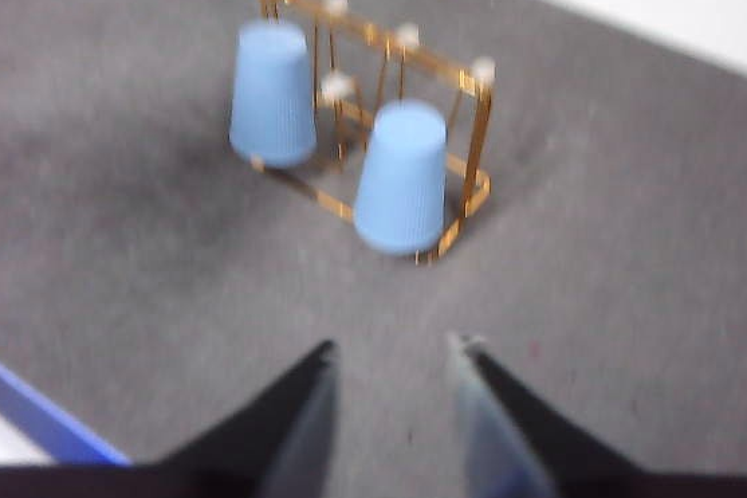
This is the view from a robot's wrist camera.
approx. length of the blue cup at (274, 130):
5 inches.
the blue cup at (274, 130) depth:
21 inches.
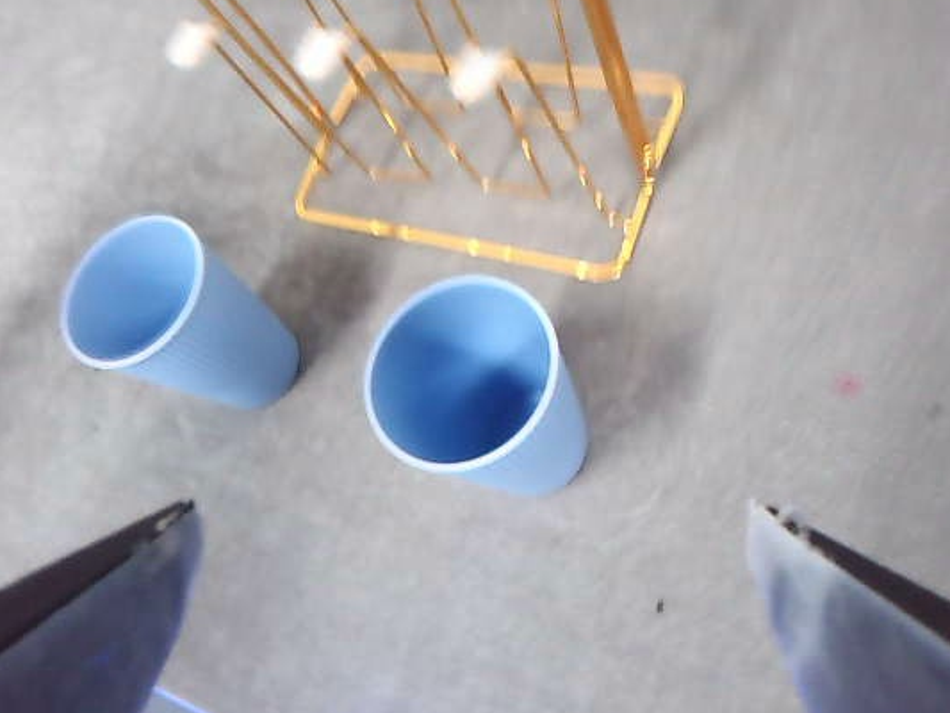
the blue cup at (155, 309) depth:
18 inches.
